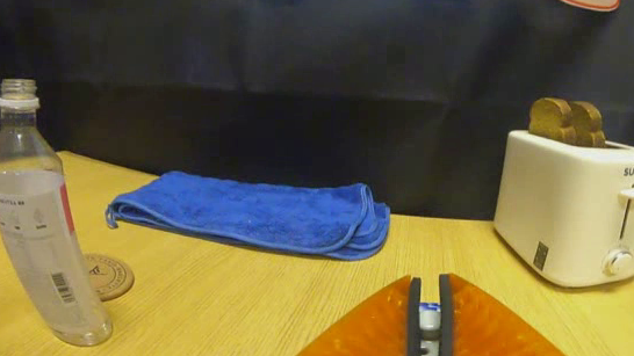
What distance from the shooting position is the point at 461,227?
500mm

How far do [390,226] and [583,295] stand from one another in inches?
10.95

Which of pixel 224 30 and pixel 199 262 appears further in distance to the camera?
pixel 224 30

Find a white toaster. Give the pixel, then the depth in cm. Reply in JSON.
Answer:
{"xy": [575, 210], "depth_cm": 28.0}

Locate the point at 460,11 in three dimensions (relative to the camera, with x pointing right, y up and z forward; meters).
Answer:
(0.195, 0.270, 0.450)

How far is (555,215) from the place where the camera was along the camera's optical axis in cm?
30.3

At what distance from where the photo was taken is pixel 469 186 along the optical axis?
521mm

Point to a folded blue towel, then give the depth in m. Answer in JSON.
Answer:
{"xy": [256, 215], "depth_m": 0.463}

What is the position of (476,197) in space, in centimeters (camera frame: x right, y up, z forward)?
(23.7, -3.9, 52.3)

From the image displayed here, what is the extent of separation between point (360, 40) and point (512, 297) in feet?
1.379

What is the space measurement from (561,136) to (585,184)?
0.094 meters

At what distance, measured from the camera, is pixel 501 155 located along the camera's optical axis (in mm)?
497

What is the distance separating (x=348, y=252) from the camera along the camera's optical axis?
0.415 meters

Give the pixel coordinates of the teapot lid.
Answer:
(430, 324)

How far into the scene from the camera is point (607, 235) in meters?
0.266

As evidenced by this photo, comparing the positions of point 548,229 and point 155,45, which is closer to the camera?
point 548,229

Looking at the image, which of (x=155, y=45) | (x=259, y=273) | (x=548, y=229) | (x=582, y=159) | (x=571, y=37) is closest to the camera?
(x=582, y=159)

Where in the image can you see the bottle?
(41, 215)

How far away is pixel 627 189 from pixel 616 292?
13.1 cm

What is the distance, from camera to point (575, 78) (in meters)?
0.443

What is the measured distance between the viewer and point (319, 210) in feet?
1.579
